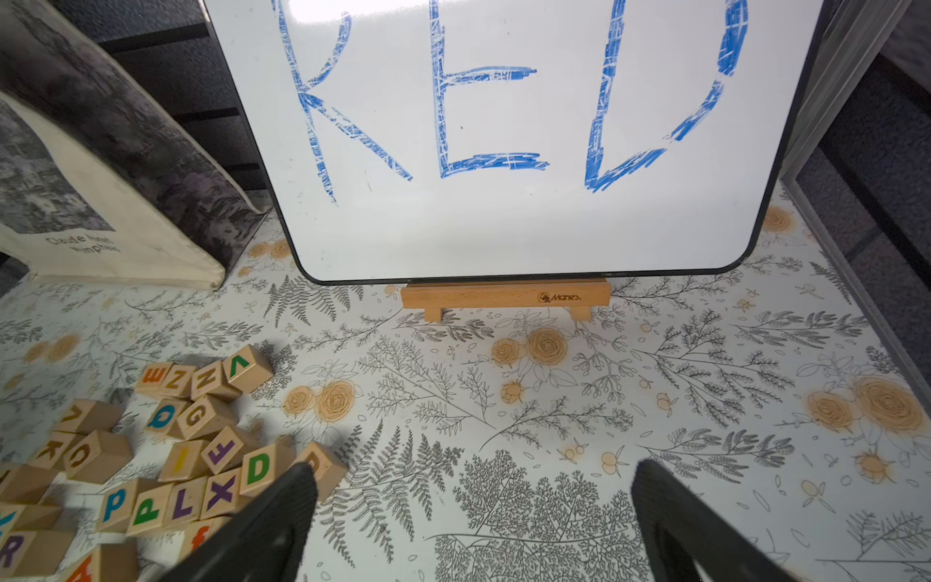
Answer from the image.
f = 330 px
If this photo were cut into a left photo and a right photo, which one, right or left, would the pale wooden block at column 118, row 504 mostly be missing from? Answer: Right
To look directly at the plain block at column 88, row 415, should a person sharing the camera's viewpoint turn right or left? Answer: Left
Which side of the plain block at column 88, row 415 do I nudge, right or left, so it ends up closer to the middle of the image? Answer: Left
